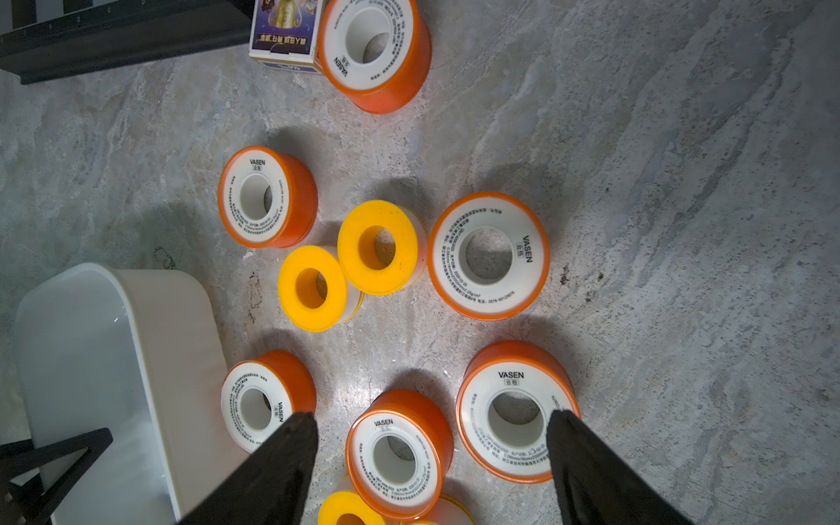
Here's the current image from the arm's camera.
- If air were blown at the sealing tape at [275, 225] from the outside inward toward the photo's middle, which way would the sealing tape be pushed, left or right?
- right
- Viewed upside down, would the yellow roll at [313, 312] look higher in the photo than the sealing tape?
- yes
